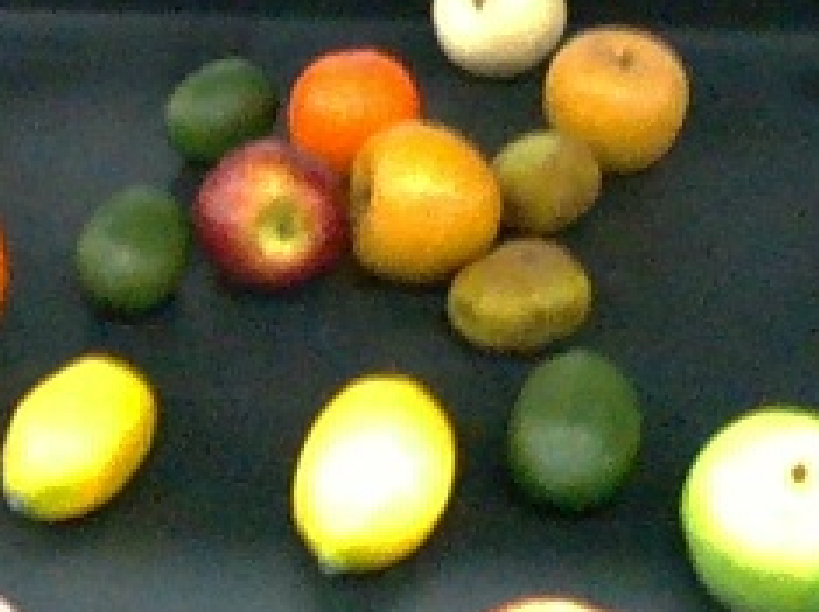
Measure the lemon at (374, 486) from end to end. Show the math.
Real span ≈ 8.5 cm
Edge pixels: (374, 375), (374, 571)
Span in the image = 571 - 375 = 196 px
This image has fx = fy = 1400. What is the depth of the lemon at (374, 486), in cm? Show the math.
Distance = focal length * real span / span in the image = 1400 * 8.5 / 196 = 60.7 cm
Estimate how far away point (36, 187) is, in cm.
84.2
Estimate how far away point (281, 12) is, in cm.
104.9
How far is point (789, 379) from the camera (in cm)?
69.5
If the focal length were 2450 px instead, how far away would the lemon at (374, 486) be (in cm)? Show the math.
Distance = focal length * real span / span in the image = 2450 * 8.5 / 196 = 106.2 cm
